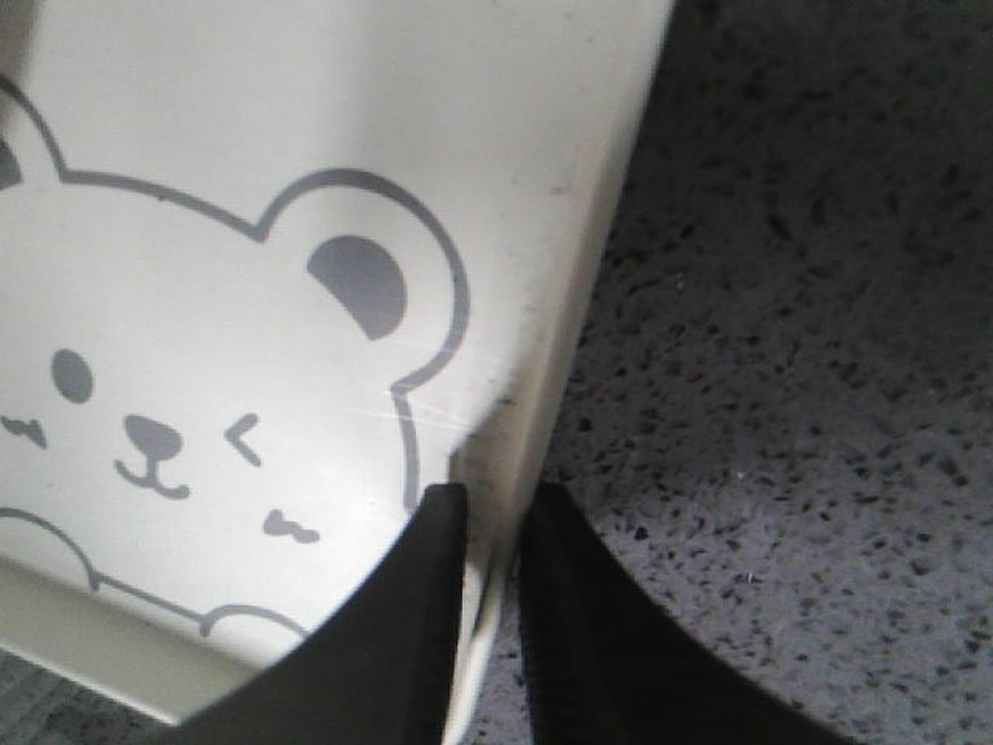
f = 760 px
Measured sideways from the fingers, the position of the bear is 53 millimeters left.
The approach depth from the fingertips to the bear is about 28 millimeters.
